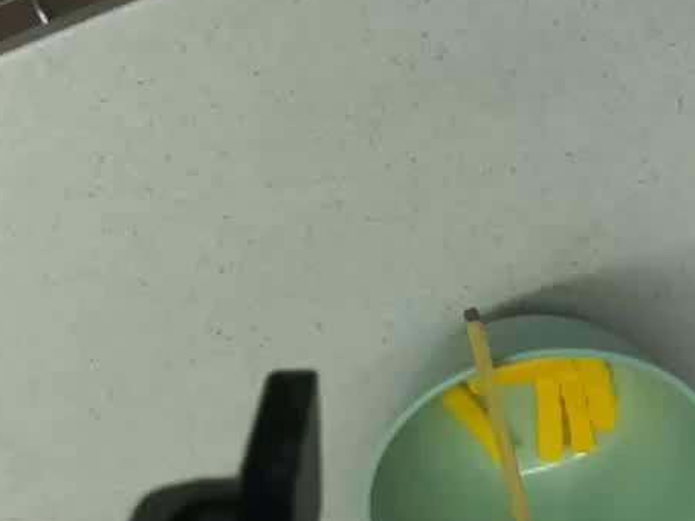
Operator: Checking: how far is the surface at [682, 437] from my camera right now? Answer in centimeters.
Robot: Close to 51.3 centimeters.
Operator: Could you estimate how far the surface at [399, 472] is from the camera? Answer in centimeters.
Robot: I'd say 52.4 centimeters.
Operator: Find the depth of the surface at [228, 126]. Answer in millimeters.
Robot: The camera is 498 millimeters from the surface at [228, 126].
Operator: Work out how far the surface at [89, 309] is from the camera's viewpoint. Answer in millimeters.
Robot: 548 millimeters or so.
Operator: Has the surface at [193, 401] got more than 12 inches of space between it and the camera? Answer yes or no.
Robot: yes
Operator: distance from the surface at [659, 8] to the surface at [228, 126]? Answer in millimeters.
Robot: It's about 193 millimeters.
